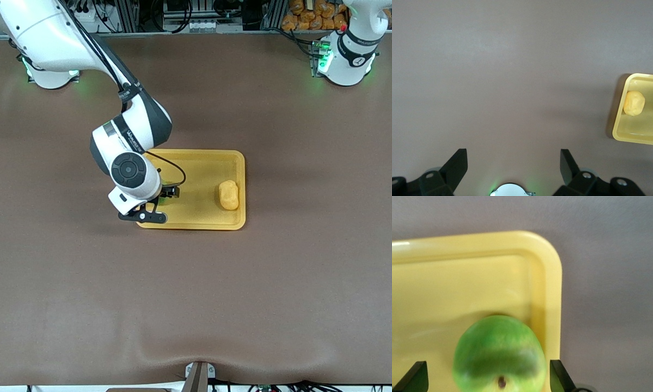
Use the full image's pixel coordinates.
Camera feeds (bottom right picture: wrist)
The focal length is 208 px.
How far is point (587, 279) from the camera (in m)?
0.21
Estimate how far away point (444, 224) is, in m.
0.19
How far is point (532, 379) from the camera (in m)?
0.17
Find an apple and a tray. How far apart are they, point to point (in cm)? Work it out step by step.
Apple: pixel (500, 370), depth ≈ 15.9 cm
Tray: pixel (437, 245), depth ≈ 16.6 cm
Gap in the image plane ≈ 10.9 cm
Depth gap = 16.6 - 15.9 = 0.7 cm
Straight-line distance = √(gap in the image plane² + depth gap²) = √(10.9² + 0.7²) = 10.9 cm
